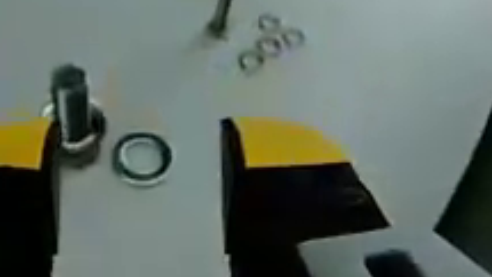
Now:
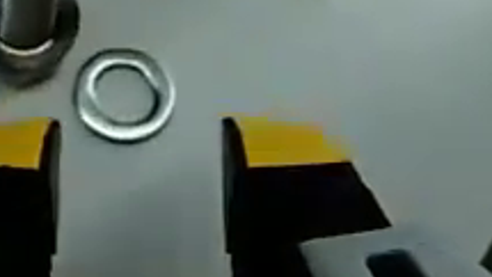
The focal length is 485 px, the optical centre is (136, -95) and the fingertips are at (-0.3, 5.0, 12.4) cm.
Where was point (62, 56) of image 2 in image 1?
[100, 142]
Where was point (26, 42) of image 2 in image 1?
[76, 138]
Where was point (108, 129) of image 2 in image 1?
[134, 180]
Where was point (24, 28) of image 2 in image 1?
[74, 130]
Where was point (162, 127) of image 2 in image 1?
[170, 174]
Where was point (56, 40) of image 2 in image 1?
[93, 134]
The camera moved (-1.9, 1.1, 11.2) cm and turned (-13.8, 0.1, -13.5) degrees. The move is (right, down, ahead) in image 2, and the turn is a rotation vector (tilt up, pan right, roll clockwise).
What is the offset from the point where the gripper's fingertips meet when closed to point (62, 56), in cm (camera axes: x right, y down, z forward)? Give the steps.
Match in image 1: (100, 142)
Lens distortion: too large to triangulate
Depth by eye ≈ 15.6 cm
Right of the camera ≈ -2.5 cm
Down from the camera ≈ 5.1 cm
Offset = (right, down, depth) − fingertips = (-2.5, 5.1, 15.6) − (-0.3, 5.0, 12.4) = (-2.2, 0.1, 3.2) cm
Would the fingertips close on that exact spot? no
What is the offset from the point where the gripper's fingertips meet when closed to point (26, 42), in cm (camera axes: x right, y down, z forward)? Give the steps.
Match in image 1: (76, 138)
Lens distortion: too large to triangulate
Depth by eye ≈ 14.5 cm
Right of the camera ≈ -3.4 cm
Down from the camera ≈ 4.3 cm
Offset = (right, down, depth) − fingertips = (-3.4, 4.3, 14.5) − (-0.3, 5.0, 12.4) = (-3.1, -0.7, 2.1) cm
Would the fingertips close on that exact spot? no
